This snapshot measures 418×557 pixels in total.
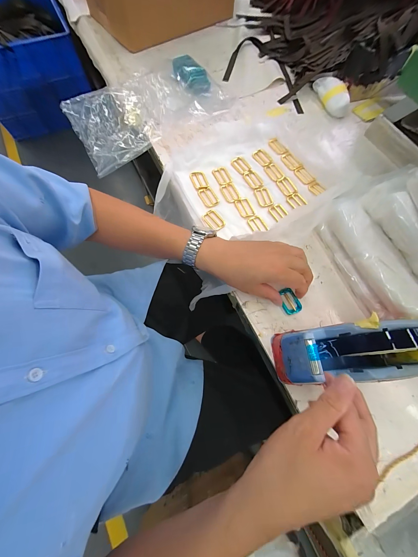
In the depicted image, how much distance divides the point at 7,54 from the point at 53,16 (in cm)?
47.5

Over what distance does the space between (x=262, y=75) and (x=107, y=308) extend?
2.356 ft

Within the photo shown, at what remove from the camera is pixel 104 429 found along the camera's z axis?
0.22 meters

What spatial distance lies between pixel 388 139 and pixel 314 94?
0.743 ft

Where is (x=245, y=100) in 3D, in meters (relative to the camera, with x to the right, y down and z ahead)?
(0.093, -0.452, 0.555)

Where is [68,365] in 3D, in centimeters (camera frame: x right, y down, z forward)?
(-13.6, 8.4, 21.1)

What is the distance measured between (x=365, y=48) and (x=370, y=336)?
0.63m

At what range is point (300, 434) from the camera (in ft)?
0.64

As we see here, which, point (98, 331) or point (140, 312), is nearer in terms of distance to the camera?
point (98, 331)

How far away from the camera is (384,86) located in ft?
1.77

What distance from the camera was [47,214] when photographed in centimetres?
26.5

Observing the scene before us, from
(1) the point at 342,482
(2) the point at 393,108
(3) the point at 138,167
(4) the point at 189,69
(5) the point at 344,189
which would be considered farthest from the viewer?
(3) the point at 138,167

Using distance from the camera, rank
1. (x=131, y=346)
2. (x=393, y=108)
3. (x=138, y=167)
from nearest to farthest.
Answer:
(x=131, y=346) → (x=393, y=108) → (x=138, y=167)

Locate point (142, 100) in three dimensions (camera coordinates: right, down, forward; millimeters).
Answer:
(-155, -414, 507)

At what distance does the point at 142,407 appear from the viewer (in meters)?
0.31

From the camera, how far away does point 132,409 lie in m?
0.27

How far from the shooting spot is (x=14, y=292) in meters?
0.18

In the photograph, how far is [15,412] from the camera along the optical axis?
0.17 meters

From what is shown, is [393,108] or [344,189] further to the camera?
[393,108]

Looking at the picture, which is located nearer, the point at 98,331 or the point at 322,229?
the point at 98,331

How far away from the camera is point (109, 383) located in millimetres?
245

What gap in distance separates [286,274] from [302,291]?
63mm

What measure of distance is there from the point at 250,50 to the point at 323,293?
2.355 ft
